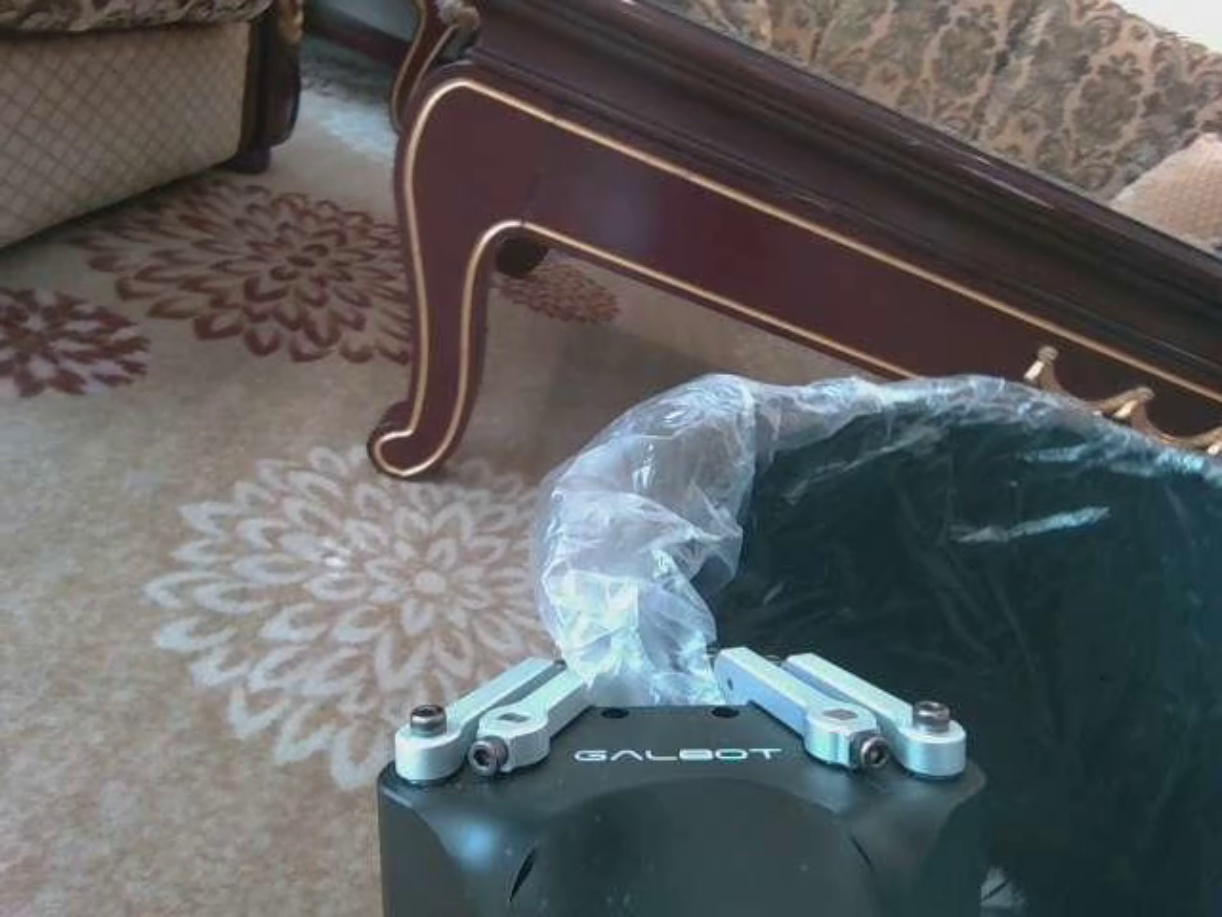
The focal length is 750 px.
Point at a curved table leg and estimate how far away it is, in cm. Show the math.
Location: (449, 327)
Endpoints: (442, 462), (479, 99)
Span in pixels = √((479 − 442)² + (462 − 99)²) = 365 px
Real span ≈ 35.7 cm
Distance from the camera = focal length × real span / span in pixels = 750 × 35.7 / 365 = 73.4 cm
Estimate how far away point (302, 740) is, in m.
0.54
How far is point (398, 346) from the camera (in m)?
1.03
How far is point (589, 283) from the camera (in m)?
1.51
